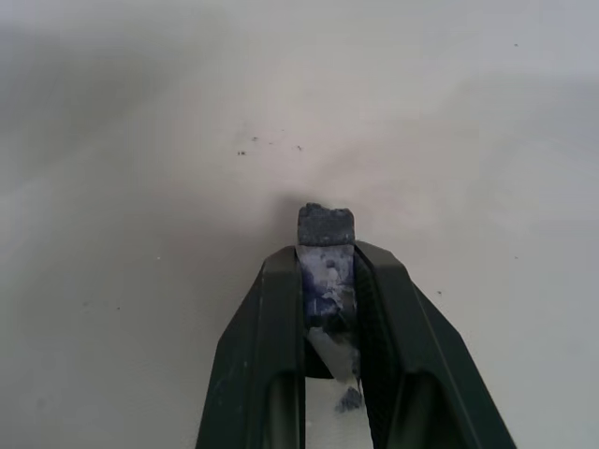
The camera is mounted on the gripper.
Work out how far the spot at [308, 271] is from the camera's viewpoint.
8.3 cm
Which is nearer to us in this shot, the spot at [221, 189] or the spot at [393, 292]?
the spot at [393, 292]
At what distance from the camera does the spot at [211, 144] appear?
11.7 cm
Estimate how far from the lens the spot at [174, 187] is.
11.2 cm
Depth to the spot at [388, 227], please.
11.2 cm
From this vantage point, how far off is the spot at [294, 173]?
11.6 cm
